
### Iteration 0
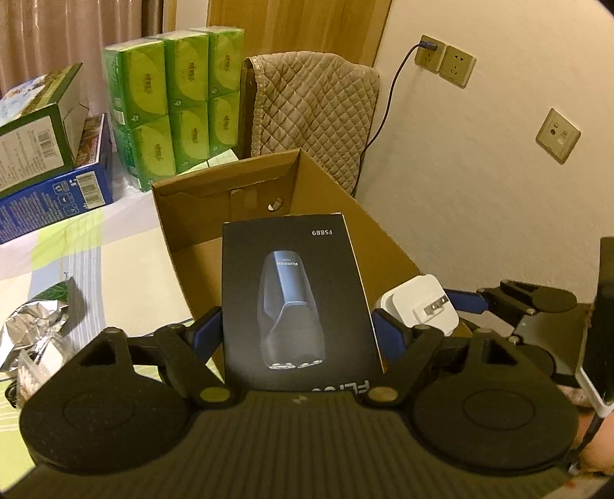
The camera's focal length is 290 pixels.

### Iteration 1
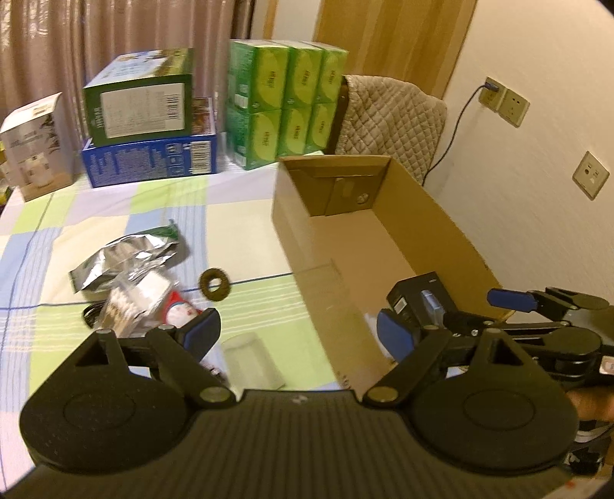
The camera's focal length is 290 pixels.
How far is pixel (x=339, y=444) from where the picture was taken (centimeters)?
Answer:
4.5 centimetres
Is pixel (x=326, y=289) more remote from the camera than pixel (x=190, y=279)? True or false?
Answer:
False
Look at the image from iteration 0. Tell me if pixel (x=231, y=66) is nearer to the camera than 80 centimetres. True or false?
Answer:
True
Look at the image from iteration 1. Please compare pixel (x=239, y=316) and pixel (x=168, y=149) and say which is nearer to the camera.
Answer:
Pixel (x=239, y=316)
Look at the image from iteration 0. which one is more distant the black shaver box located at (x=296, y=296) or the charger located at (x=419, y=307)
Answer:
The charger
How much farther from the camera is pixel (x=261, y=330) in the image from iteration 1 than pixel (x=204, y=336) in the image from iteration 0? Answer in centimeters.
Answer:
24.5 centimetres
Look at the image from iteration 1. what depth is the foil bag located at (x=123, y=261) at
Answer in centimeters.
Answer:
35.3 centimetres
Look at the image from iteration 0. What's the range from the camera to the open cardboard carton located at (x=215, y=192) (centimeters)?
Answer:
35.7 centimetres
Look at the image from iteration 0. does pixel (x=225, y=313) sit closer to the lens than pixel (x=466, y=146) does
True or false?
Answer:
True
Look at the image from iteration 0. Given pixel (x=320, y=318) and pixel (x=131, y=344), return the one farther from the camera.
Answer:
Pixel (x=320, y=318)
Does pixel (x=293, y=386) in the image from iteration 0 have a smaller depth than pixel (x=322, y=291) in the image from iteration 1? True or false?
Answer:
True
